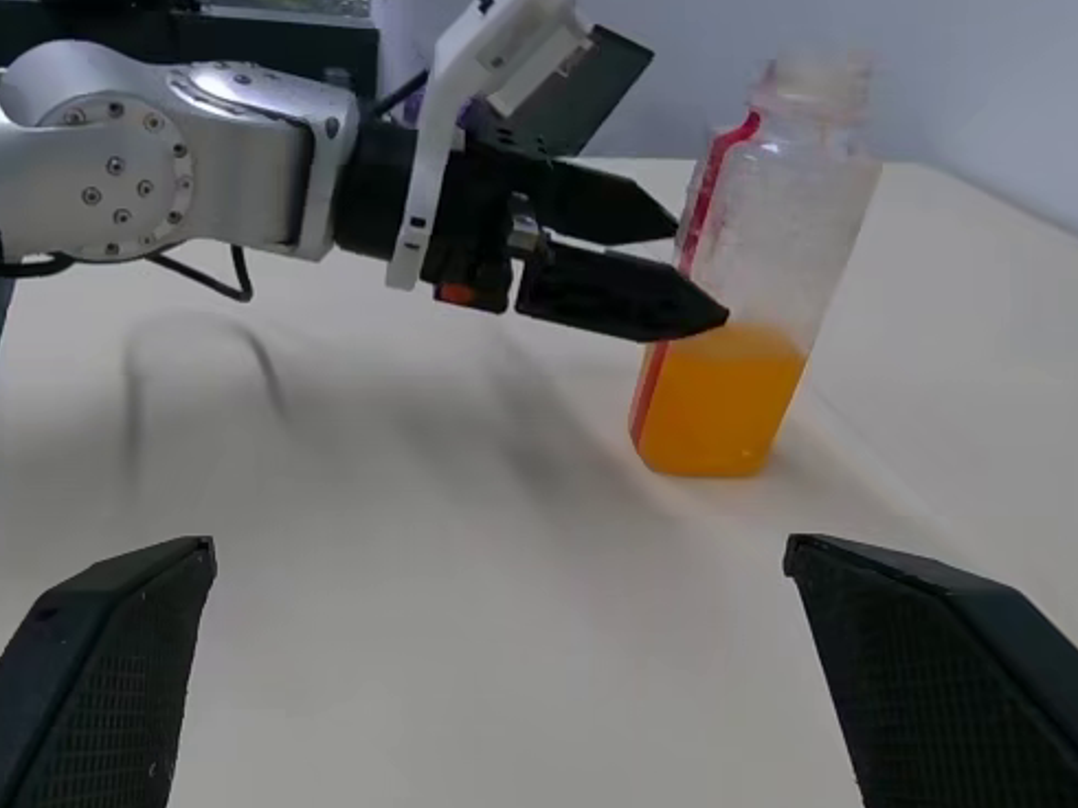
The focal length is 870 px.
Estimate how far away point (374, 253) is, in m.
0.319
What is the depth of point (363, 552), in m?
0.305
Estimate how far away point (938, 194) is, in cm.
69.9
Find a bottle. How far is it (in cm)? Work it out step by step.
Location: (773, 240)
Opposite edges: (676, 476), (827, 64)
Size in pixels = sqrt((827 - 676)**2 + (476 - 64)**2) = 439 px
Physical size ~ 15.6 cm
Depth = focal length * physical size / size in pixels = 870 * 15.6 / 439 = 30.9 cm
